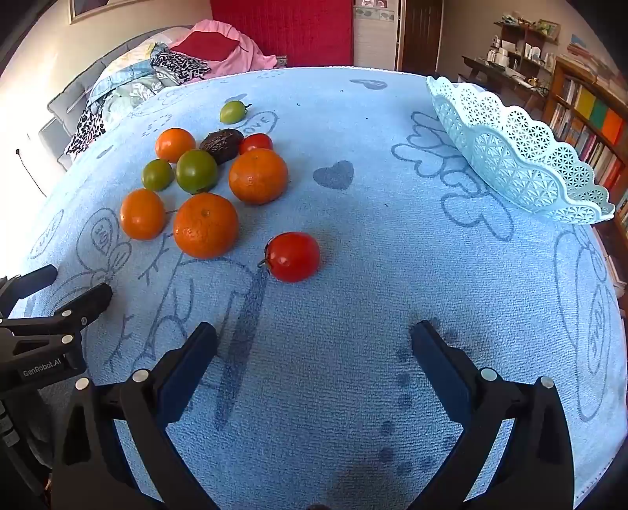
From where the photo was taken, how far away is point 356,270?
12.9 centimetres

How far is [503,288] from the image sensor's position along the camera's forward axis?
0.359ft

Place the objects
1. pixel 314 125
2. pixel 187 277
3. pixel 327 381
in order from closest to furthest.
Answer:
pixel 327 381 < pixel 187 277 < pixel 314 125

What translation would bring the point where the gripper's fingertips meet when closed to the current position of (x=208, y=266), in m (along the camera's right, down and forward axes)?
(-0.062, -0.031, 0.006)

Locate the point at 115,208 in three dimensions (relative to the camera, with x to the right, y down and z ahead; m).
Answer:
(-0.188, -0.047, 0.173)

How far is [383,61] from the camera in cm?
224.1

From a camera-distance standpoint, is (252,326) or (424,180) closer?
(252,326)

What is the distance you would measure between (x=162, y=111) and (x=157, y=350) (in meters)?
0.410

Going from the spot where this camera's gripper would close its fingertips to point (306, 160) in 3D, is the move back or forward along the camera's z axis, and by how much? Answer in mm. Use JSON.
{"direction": "forward", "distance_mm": 57}

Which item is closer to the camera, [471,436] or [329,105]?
[471,436]

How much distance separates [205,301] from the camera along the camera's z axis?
12.3 centimetres

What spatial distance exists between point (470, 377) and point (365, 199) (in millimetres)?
126

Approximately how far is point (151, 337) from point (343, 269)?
117 mm

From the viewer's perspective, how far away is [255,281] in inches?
5.06

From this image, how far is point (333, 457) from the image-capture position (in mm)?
78

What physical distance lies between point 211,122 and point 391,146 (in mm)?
217

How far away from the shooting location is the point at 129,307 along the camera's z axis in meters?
0.121

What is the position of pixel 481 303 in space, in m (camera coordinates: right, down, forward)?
(0.095, 0.026, 0.108)

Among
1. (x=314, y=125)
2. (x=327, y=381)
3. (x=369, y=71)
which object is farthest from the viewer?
(x=369, y=71)

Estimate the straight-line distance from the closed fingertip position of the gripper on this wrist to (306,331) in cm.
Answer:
1.7

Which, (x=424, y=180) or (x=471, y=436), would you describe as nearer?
(x=471, y=436)

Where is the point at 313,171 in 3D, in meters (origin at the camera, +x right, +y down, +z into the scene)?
(0.002, -0.066, 0.177)

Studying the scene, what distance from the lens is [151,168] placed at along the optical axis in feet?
0.539

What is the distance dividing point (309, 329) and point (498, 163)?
149 millimetres

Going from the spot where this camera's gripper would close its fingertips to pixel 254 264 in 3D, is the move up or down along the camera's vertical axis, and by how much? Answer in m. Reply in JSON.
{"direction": "up", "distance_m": 0.032}

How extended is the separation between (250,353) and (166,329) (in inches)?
2.09

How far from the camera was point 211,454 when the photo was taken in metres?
0.077
